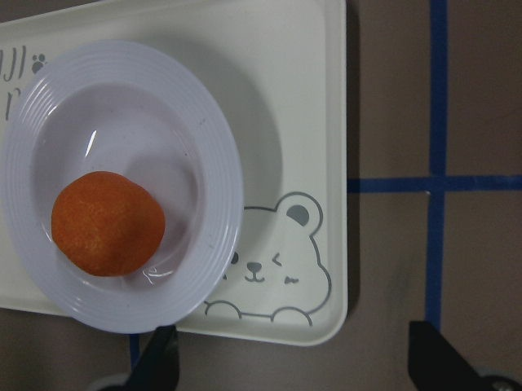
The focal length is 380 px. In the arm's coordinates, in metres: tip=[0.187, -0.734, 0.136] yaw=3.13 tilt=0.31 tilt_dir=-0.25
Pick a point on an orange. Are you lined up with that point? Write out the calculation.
Orange: pixel (108, 221)
Where the gripper would land: (327, 269)
Error right in the picture ≈ -0.133 m
Error up in the picture ≈ 0.038 m
Picture right, in the arm's axes = (cos(yaw), sin(yaw)) = (cos(3.13), sin(3.13)) = (-1.000, 0.012)
Picture up, in the arm's axes = (-sin(yaw), cos(yaw)) = (-0.012, -1.000)
Move = error right * picture right + error up * picture up = -0.133 * (-1.000, 0.012) + 0.038 * (-0.012, -1.000) = (0.133, -0.040) m
Target = tip + move = (0.187, -0.734) + (0.133, -0.040) = (0.320, -0.774) m
Distance to move = sqrt(0.133^2 + (-0.040)^2) = 0.139 m
Lined up (within 0.02 m)? 0.139 >= 0.02, so no
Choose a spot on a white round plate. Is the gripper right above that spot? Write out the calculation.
White round plate: pixel (115, 106)
Where the gripper would land: (327, 269)
Error right in the picture ≈ -0.157 m
Error up in the picture ≈ 0.123 m
Picture right, in the arm's axes = (cos(yaw), sin(yaw)) = (cos(3.13), sin(3.13)) = (-1.000, 0.012)
Picture up, in the arm's axes = (-sin(yaw), cos(yaw)) = (-0.012, -1.000)
Move = error right * picture right + error up * picture up = -0.157 * (-1.000, 0.012) + 0.123 * (-0.012, -1.000) = (0.156, -0.125) m
Target = tip + move = (0.187, -0.734) + (0.156, -0.125) = (0.343, -0.859) m
Distance to move = sqrt(0.156^2 + (-0.125)^2) = 0.200 m
Lined up (within 0.02 m)? 0.200 >= 0.02, so no
